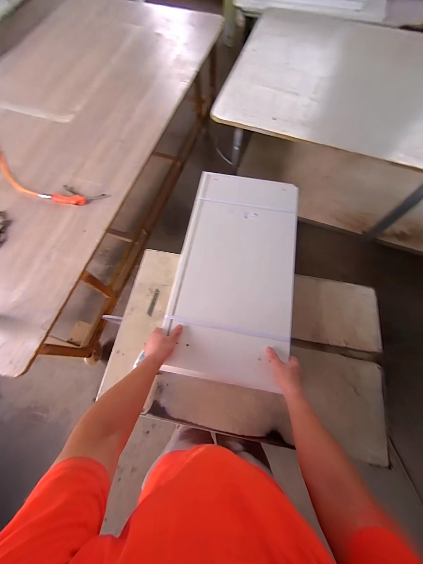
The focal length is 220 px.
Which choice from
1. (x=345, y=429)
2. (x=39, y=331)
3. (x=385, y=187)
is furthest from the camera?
(x=385, y=187)

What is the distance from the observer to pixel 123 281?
56.52 inches

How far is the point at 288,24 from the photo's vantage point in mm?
1686

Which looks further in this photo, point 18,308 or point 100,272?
point 100,272

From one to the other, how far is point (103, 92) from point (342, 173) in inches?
66.55

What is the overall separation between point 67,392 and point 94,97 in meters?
1.81

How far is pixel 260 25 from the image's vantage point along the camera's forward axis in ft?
4.99

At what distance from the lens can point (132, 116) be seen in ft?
3.90

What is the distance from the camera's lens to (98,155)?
43.69 inches

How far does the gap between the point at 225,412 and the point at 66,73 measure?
2.03 metres

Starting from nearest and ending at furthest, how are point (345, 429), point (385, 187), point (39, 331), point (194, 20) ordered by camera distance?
point (345, 429) → point (39, 331) → point (385, 187) → point (194, 20)

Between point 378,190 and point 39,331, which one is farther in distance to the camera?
point 378,190

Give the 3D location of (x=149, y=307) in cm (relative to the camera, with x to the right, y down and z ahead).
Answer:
(-22.8, 9.6, 82.2)

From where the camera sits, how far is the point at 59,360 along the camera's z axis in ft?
4.65

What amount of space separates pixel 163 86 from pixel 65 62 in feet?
2.17

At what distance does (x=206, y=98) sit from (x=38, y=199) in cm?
179.9

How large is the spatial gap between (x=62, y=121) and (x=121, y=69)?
540 mm

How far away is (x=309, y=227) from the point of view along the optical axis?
197.4 cm

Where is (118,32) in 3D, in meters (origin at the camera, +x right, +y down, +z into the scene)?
(-0.674, -1.802, 1.605)

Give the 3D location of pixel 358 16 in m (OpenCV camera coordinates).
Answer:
(1.027, -1.848, 1.551)

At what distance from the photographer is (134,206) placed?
141.2 centimetres

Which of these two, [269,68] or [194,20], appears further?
[194,20]

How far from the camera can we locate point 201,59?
58.57 inches
